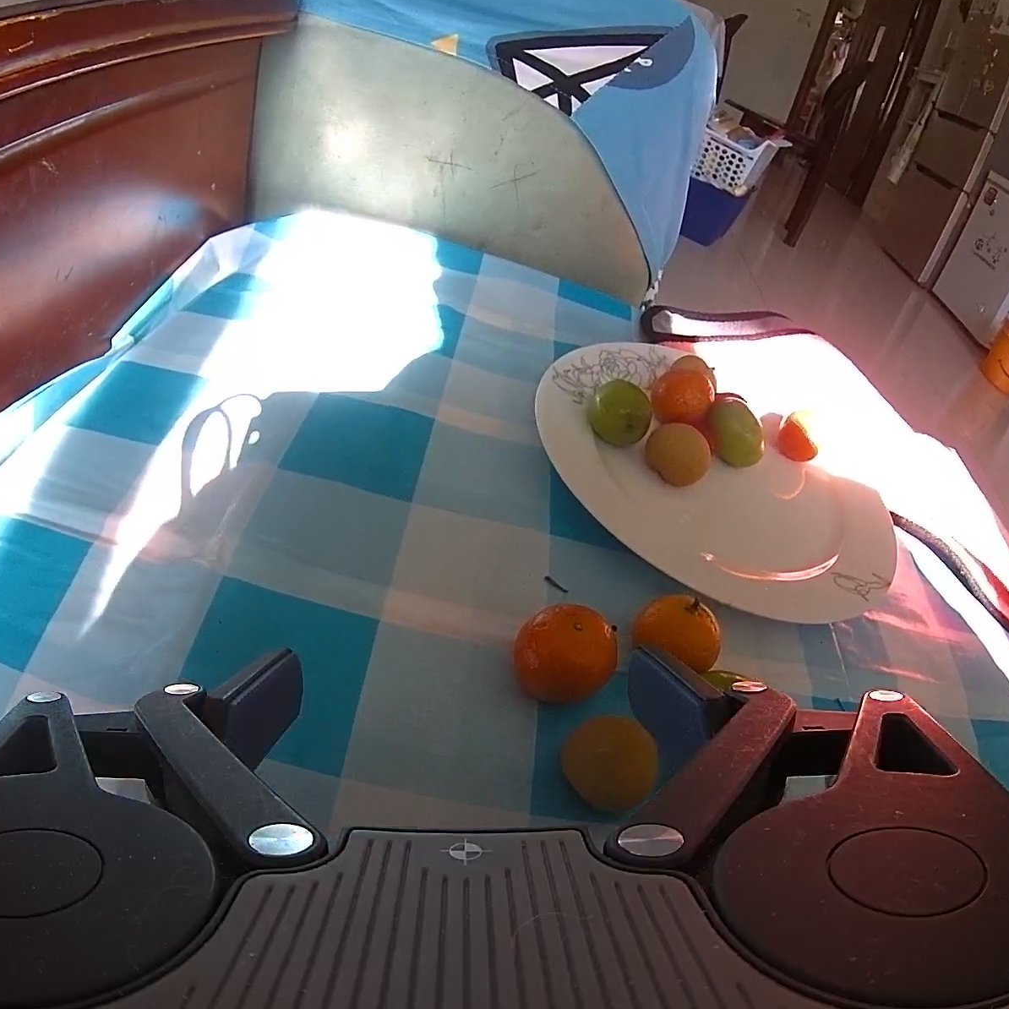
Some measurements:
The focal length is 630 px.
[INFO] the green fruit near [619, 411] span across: 3.1 cm
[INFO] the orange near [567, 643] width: 3.3 cm
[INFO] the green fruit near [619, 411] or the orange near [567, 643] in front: the orange
